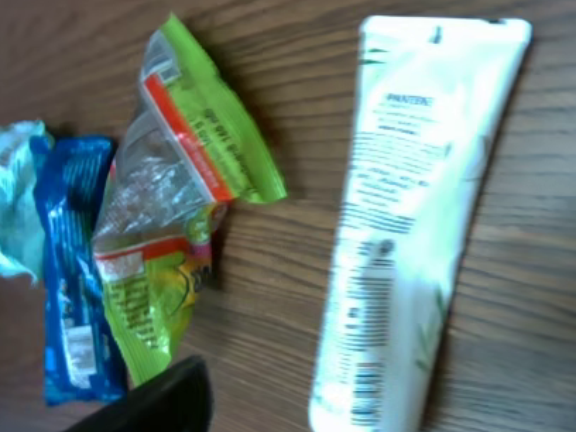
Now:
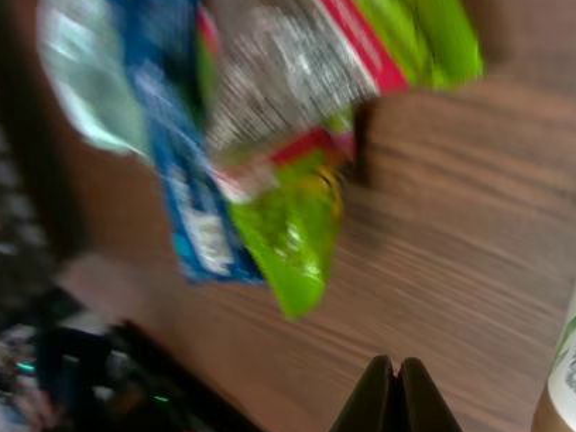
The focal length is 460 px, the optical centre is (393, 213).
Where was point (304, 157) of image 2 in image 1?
[167, 255]
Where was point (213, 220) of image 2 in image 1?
[87, 331]
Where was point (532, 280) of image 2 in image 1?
hidden
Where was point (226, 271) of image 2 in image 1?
[88, 384]
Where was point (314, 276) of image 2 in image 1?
[163, 349]
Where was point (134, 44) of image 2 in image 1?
[49, 182]
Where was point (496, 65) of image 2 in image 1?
[300, 196]
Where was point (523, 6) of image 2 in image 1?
[313, 162]
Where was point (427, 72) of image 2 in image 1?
[247, 193]
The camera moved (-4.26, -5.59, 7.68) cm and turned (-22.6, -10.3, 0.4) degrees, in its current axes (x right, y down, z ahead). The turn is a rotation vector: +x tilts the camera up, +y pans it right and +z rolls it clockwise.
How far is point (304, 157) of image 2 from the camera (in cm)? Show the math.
Same point in image 1: (167, 255)
Lens distortion: small
Corrected for the turn = (167, 255) rotated by (22.6, 10.3, -0.4) degrees = (256, 73)
Shift in y = 73 - 157 = -84 px
Pixels from centre = 73 - 213 = -140 px
Depth = (focal length * move down - pixels from centre * move ahead) / shift = (460 * (-5.59) - (-140) * 7.68) / (-84) = (-2571.4 - (-1075.2)) / (-84) = -1496.2 / (-84) = 17.8 cm
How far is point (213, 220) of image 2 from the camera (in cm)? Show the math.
Same point in image 1: (87, 331)
Lens distortion: small
Corrected for the turn = (87, 331) rotated by (22.6, 10.3, -0.4) degrees = (200, 145)
Shift in y = 145 - 220 = -75 px
Pixels from centre = 145 - 213 = -68 px
Depth = (focal length * move down - pixels from centre * move ahead) / shift = (460 * (-5.59) - (-68) * 7.68) / (-75) = (-2571.4 - (-522.24)) / (-75) = -2049.16 / (-75) = 27.3 cm
